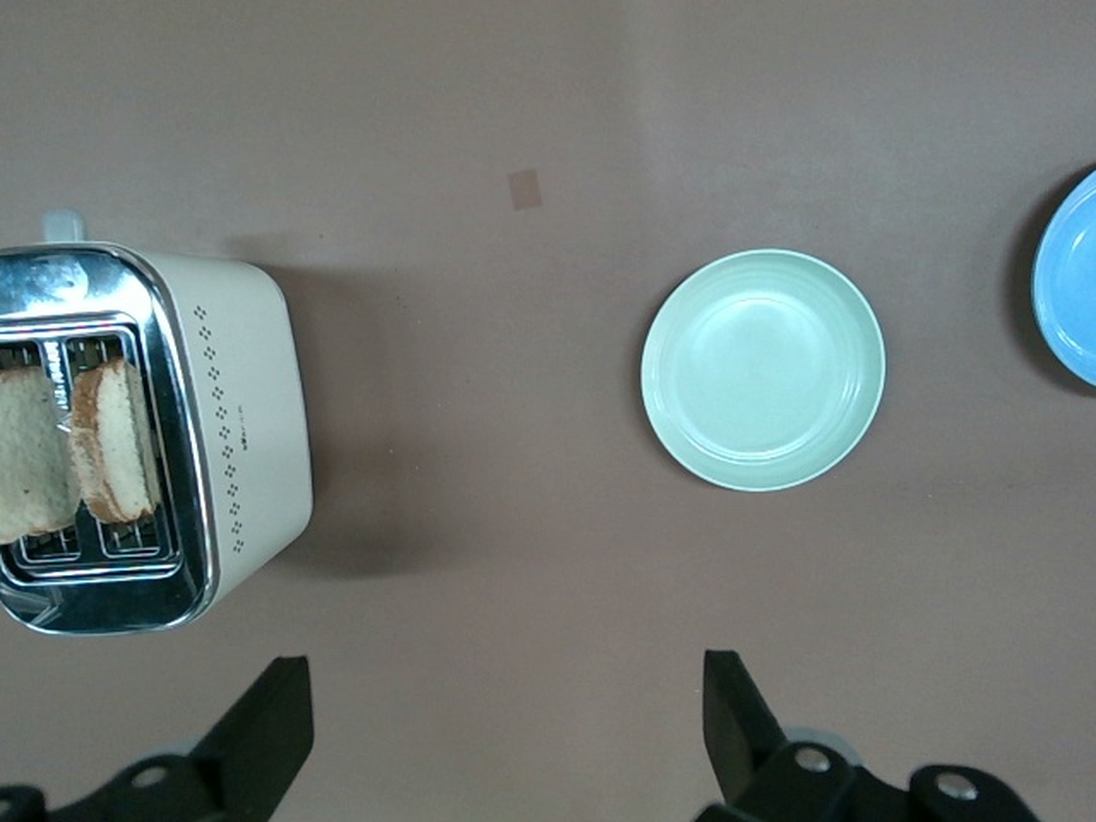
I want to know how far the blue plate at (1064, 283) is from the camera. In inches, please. 21.0 in
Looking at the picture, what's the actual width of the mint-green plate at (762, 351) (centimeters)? 19.8 cm
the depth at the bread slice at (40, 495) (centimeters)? 41.3 cm
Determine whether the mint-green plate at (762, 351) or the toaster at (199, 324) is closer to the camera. the toaster
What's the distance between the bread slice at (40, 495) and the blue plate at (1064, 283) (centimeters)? 76.3 cm
